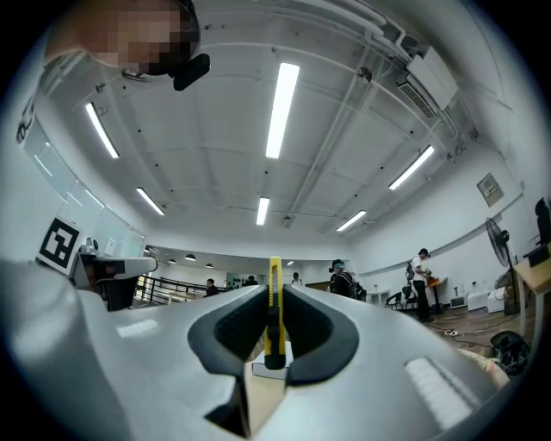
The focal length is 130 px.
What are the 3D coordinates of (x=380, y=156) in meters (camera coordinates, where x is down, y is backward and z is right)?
(-1.411, -2.248, 2.330)

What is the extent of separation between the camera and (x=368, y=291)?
3.968 meters

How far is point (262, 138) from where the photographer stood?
2352mm

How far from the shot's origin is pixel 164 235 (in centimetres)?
395.3

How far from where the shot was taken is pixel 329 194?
3.507m

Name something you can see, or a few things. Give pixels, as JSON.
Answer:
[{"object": "slim yellow utility knife", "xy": [274, 332]}]

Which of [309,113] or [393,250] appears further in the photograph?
[393,250]

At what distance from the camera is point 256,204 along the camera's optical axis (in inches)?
166.17

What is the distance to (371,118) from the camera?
165.2cm

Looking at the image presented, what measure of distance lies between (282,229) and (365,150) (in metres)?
3.730

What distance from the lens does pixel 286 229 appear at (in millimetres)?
5070

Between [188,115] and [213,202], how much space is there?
105.01 inches

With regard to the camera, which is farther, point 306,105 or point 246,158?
point 246,158

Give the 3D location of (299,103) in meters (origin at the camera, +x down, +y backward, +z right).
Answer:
(-1.938, -1.722, 0.401)

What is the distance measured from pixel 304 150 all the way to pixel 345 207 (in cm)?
243.5

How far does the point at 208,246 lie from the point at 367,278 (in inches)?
237.12

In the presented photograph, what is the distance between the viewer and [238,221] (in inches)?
188.64

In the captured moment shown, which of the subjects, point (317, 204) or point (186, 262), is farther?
point (186, 262)
